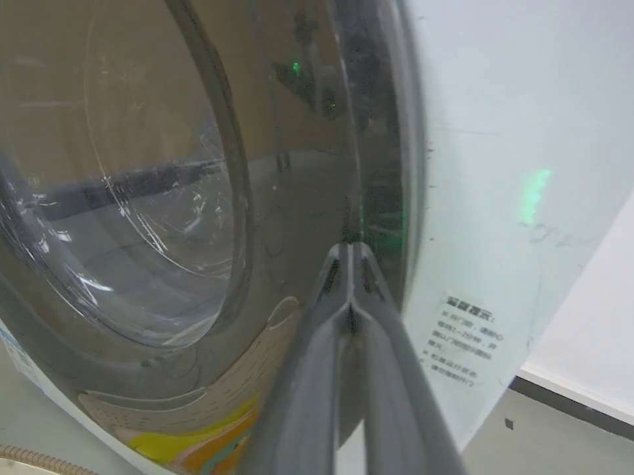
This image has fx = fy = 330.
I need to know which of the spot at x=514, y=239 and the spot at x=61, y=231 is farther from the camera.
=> the spot at x=61, y=231
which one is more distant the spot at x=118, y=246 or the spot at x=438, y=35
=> the spot at x=118, y=246
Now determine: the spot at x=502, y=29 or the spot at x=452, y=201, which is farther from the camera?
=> the spot at x=452, y=201
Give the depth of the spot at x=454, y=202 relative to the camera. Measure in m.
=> about 0.129 metres
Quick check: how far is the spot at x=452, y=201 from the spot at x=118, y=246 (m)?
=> about 0.305 metres
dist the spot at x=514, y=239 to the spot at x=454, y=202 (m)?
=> about 0.028 metres
